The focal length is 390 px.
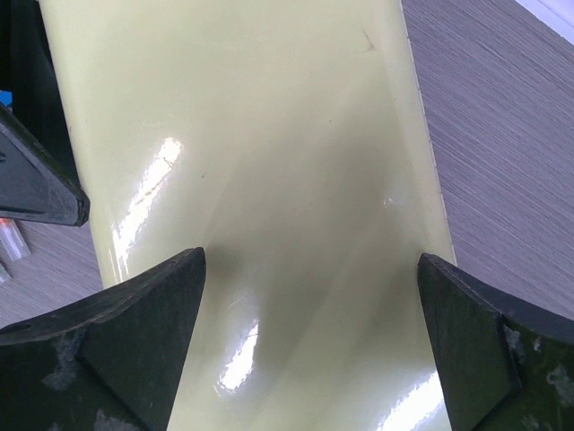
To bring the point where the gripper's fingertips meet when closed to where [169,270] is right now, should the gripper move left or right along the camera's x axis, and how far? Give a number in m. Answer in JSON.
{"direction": "left", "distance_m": 0.044}

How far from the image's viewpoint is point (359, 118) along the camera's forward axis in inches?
6.02

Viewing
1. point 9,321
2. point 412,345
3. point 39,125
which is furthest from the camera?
point 9,321

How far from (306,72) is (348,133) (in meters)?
0.030

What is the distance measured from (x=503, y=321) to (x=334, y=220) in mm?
82

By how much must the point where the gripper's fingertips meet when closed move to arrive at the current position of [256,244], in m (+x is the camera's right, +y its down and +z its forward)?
(-0.020, -0.006, 0.009)

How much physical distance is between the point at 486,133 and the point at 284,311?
0.306m

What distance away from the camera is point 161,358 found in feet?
0.376

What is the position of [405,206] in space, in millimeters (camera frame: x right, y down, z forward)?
(48, -3, 152)

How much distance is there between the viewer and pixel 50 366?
6.8 cm

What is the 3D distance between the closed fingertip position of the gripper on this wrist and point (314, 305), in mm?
22

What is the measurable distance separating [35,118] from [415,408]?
225 millimetres

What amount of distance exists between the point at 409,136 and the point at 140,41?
116mm

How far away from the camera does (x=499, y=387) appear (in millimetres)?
81

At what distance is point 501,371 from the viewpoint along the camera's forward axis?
0.080m

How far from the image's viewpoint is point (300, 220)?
0.156 meters

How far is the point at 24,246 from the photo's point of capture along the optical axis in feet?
1.089

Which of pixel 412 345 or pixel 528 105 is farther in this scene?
pixel 528 105

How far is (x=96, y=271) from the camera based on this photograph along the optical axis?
0.337 meters

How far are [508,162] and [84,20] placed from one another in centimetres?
36.1

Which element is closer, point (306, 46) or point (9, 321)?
point (306, 46)

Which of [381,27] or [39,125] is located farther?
[39,125]

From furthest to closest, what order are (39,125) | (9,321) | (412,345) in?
(9,321) → (39,125) → (412,345)

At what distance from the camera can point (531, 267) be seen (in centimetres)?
36.3

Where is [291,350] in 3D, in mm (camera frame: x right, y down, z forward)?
(2, 56, 160)

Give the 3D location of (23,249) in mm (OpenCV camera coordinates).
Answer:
(-214, 27, 330)

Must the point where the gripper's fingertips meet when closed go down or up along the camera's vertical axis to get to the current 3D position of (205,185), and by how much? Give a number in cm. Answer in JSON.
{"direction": "up", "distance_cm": 2.9}
